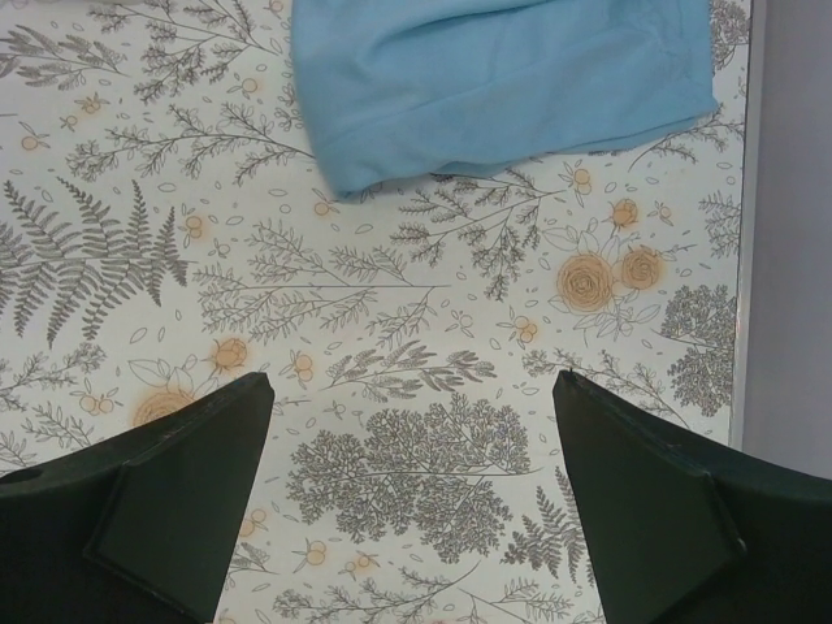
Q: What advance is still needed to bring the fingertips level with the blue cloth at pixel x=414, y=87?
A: That'd be 19.7 centimeters.
